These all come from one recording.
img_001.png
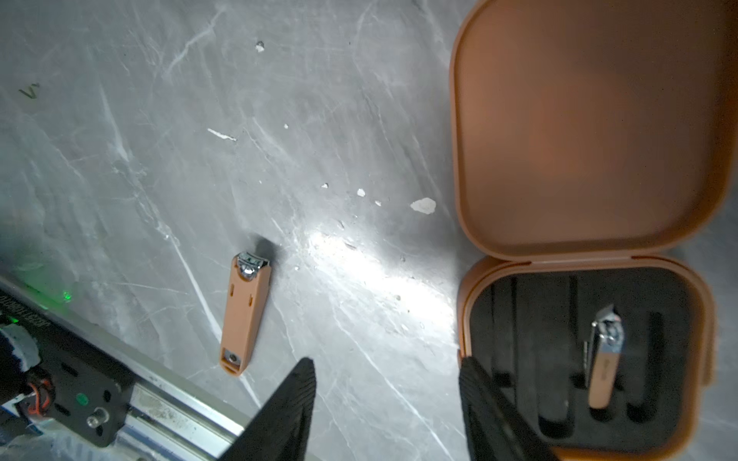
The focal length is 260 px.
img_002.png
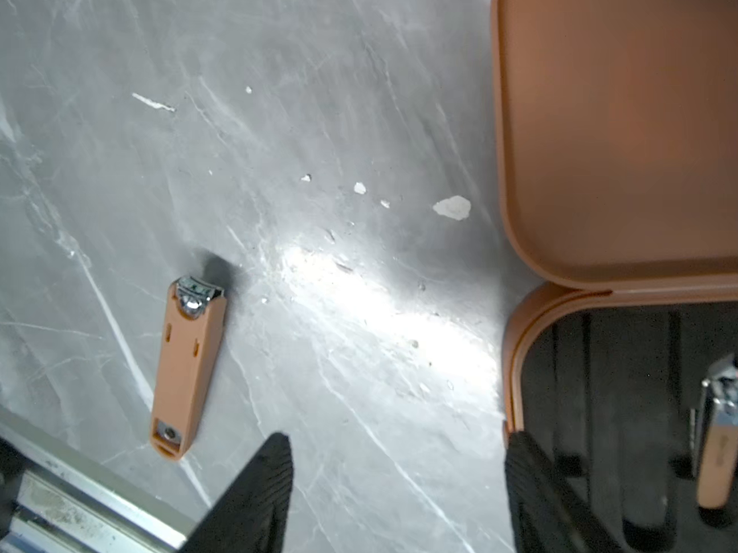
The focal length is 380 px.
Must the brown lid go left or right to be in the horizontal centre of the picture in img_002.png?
left

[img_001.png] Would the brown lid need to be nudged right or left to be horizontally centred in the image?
left

